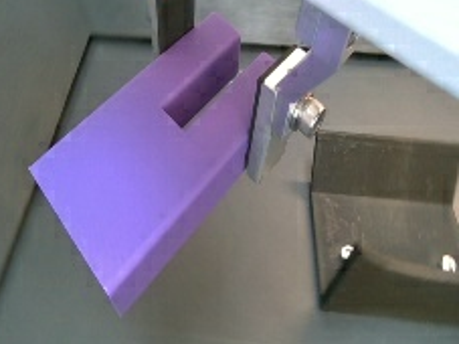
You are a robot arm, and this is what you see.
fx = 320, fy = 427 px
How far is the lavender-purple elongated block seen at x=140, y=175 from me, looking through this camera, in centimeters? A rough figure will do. Around 12 cm
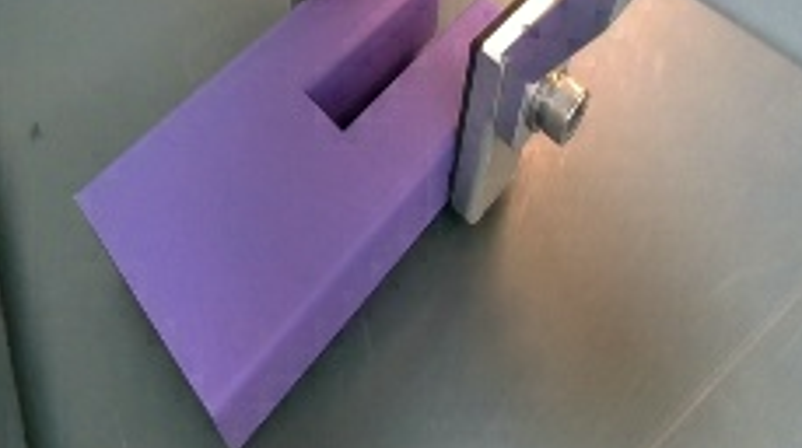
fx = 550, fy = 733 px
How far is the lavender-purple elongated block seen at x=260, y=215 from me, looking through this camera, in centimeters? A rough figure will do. Around 12 cm
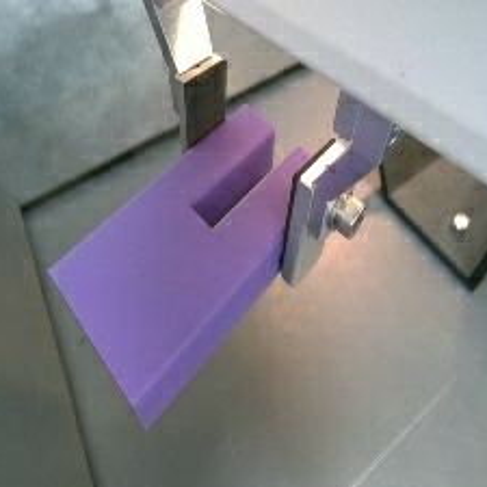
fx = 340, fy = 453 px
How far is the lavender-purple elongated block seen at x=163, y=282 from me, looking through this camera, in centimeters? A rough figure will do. Around 12 cm
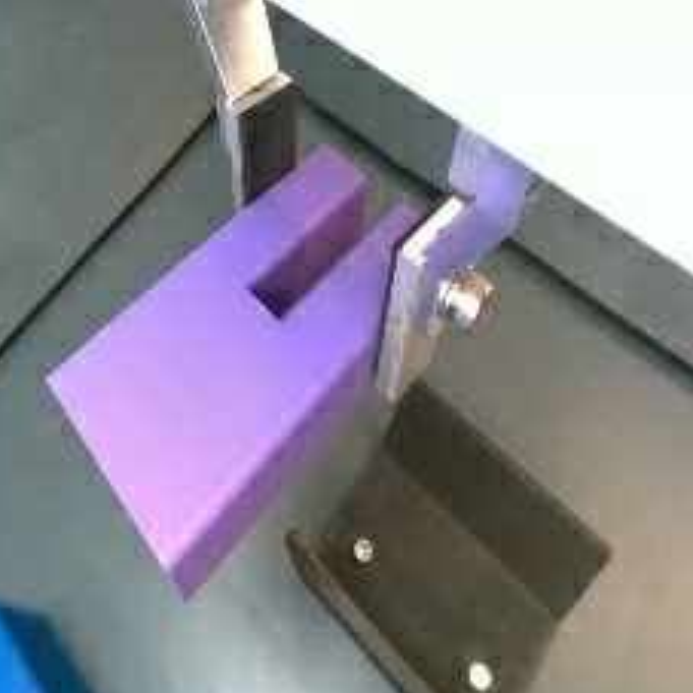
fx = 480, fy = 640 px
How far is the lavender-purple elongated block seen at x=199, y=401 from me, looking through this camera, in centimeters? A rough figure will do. Around 12 cm
